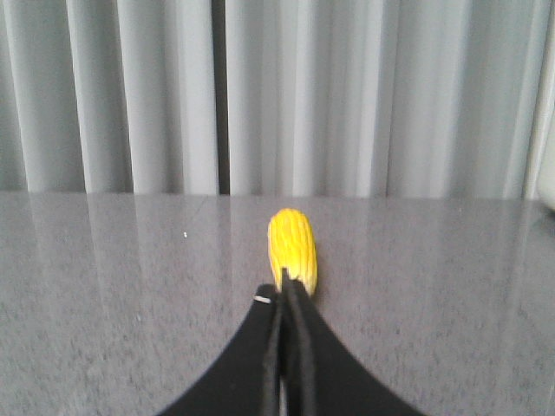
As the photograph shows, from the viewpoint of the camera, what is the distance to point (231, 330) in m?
0.355

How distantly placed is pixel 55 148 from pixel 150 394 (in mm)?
614

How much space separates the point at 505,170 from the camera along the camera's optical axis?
2.428ft

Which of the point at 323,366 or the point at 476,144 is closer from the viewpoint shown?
the point at 323,366

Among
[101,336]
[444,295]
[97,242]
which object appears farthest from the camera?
[97,242]

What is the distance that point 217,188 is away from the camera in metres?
0.774

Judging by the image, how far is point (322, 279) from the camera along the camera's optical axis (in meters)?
0.446

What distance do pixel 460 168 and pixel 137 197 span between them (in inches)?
22.43

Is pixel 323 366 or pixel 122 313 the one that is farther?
pixel 122 313

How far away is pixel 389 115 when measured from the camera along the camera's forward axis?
28.37 inches

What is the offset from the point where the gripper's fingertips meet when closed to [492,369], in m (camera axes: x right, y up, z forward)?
(0.154, -0.092, 0.194)

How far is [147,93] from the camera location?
0.736 m

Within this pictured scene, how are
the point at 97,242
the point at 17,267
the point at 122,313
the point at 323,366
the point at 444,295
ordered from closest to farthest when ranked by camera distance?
1. the point at 323,366
2. the point at 122,313
3. the point at 444,295
4. the point at 17,267
5. the point at 97,242

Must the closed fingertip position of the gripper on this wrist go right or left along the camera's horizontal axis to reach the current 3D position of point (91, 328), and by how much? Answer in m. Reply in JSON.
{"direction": "left", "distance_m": 0.155}

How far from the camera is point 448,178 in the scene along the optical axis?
2.437 feet

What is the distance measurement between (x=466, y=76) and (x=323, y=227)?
34.9cm

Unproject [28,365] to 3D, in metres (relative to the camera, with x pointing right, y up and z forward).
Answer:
(-0.179, -0.121, 0.312)

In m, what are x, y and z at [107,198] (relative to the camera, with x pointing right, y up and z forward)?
(-0.291, -0.002, 0.750)

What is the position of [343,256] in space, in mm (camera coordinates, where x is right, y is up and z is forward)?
(82, -69, 507)

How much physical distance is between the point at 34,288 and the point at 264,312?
41.0 centimetres

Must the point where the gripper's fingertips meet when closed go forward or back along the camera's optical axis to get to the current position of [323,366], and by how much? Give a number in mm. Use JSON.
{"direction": "back", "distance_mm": 42}

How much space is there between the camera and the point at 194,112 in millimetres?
737

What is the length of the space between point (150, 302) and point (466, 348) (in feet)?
0.893

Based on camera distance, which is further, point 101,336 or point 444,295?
point 444,295

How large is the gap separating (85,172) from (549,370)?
723 mm

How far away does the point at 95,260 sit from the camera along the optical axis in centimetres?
49.1

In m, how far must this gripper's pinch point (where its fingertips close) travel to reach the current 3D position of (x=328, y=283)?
0.330
